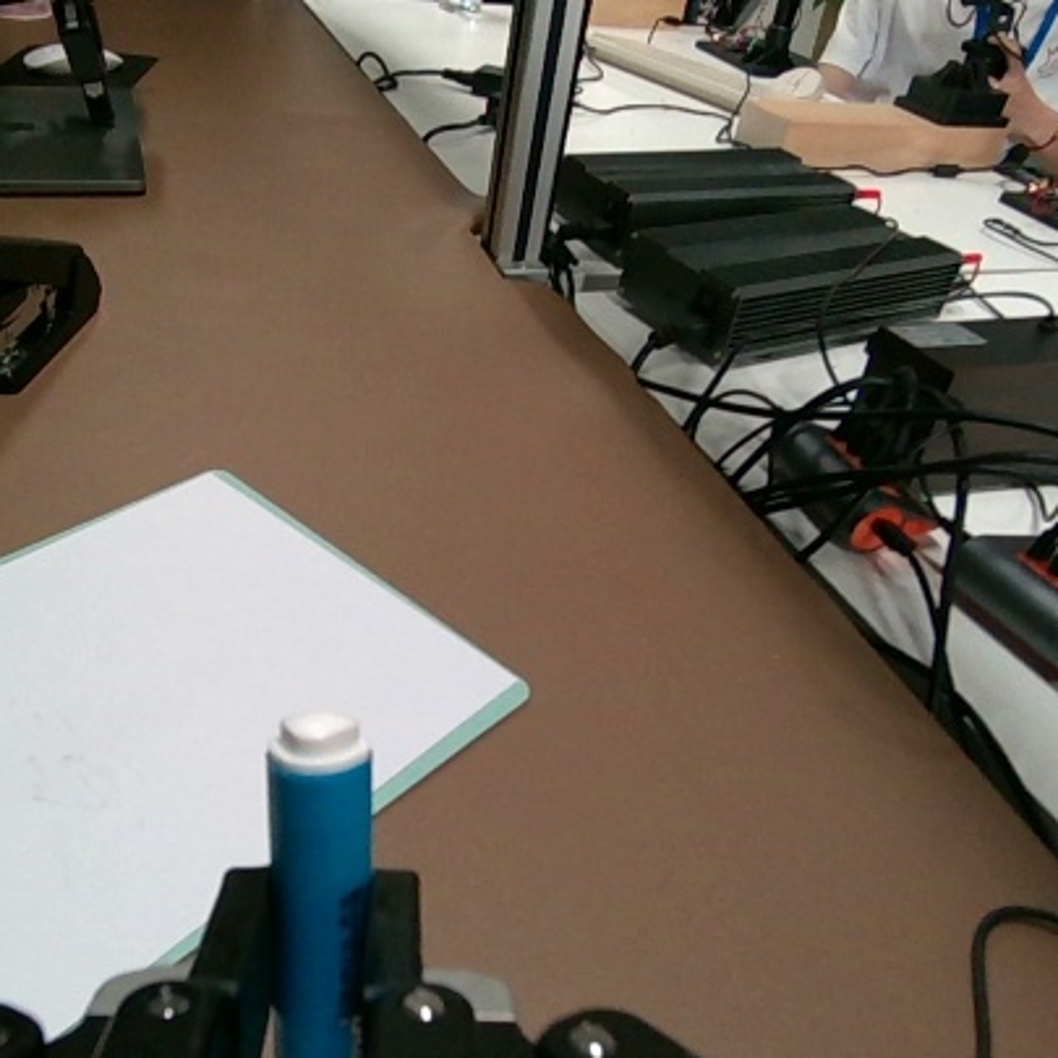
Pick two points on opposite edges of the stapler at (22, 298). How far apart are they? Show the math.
Actual size ≈ 8.7 cm
Edges: (22, 239), (22, 390)
Size in pixels = 390 - 239 = 151 px
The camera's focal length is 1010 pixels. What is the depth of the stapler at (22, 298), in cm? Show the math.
Distance = focal length * actual size / size in pixels = 1010 * 8.7 / 151 = 58.2 cm
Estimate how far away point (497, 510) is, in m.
0.54
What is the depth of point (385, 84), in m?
1.26
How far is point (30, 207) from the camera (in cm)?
83.0
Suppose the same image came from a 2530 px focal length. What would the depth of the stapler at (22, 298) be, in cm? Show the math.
Distance = focal length * actual size / size in pixels = 2530 * 8.7 / 151 = 145.8 cm
